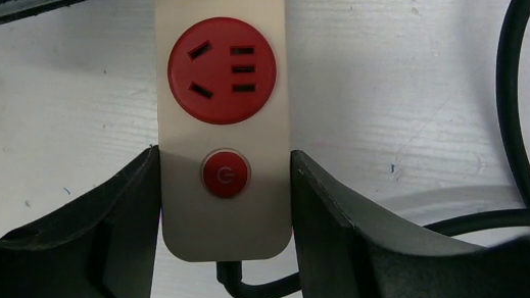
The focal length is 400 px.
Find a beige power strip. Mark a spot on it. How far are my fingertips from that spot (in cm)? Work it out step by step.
Where the fingertips would meet: pixel (227, 159), depth ≈ 14.9 cm
Beige power strip: pixel (244, 225), depth ≈ 13.6 cm
Forward = object depth − fingertip depth = 13.6 − 14.9 = -1.3 cm
Right of the fingertips ≈ 0.6 cm
Down from the fingertips ≈ 2.1 cm
Total distance = √(forward² + right² + down²) = √((-1.3)² + 0.6² + 2.1²) = 2.5 cm
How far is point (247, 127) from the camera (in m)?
0.135
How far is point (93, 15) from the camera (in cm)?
21.0
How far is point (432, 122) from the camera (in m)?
0.178
